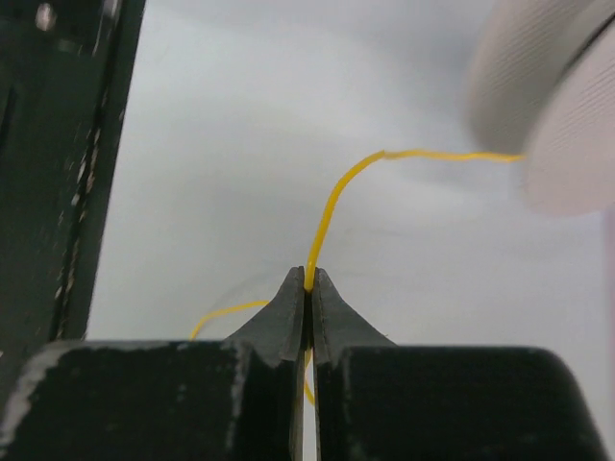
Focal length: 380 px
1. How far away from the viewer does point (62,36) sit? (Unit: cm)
32.0
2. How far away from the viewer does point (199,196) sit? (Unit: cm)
35.4
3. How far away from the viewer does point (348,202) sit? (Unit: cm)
41.6
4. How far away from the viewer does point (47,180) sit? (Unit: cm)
30.4
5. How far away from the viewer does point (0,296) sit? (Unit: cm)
28.4
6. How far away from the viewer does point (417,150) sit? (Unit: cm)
46.4
